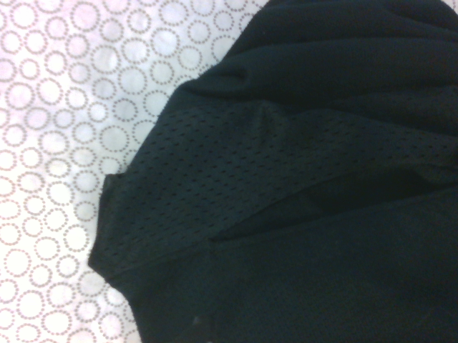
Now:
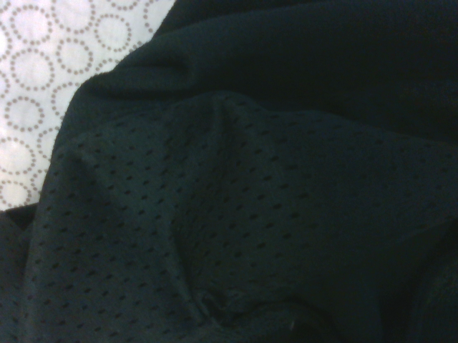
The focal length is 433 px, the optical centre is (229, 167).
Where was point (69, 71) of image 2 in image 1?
[157, 82]
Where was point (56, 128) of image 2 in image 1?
[145, 120]
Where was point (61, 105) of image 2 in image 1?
[150, 105]
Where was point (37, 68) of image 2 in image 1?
[136, 79]
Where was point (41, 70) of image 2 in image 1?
[138, 81]
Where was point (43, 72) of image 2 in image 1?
[139, 82]
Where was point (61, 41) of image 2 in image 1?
[155, 62]
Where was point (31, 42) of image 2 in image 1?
[134, 62]
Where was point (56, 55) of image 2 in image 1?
[150, 71]
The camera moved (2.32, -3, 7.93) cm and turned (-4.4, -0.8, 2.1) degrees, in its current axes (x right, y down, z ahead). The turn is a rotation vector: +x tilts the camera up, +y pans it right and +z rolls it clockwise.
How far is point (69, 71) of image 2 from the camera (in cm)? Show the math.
Same point in image 1: (157, 82)
Lens distortion: small
With the camera's turn undone = (157, 82) rotated by (4.4, 0.8, -2.1) degrees = (158, 50)
Shift in x = 158 - 69 = 89 px
Pixels from centre = 158 - 229 = -71 px
Depth = (focal length · move right - pixels from centre · move ahead) / shift = (433 · 2.32 - (-71) · 7.93) / 89 = (1004.56 - (-563.03)) / 89 = 1567.59 / 89 = 17.6 cm
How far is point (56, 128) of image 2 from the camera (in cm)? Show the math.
Same point in image 1: (145, 120)
Lens distortion: small
With the camera's turn undone = (145, 120) rotated by (4.4, 0.8, -2.1) degrees = (148, 89)
Shift in x = 148 - 56 = 92 px
Pixels from centre = 148 - 229 = -81 px
Depth = (focal length · move right - pixels from centre · move ahead) / shift = (433 · 2.32 - (-81) · 7.93) / 92 = (1004.56 - (-642.33)) / 92 = 1646.89 / 92 = 17.9 cm
